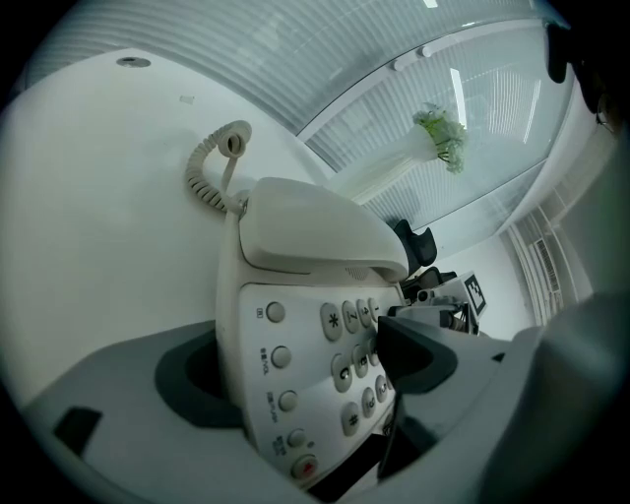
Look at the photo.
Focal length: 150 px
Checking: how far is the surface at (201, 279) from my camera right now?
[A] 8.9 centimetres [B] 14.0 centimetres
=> A
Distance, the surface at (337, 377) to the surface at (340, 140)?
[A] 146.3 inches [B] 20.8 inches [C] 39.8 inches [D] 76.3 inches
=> B
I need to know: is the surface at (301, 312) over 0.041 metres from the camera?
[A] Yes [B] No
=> A
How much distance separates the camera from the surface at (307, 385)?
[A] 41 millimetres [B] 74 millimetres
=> B
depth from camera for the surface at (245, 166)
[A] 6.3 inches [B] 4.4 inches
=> A
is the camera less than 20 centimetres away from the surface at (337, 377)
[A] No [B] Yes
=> B
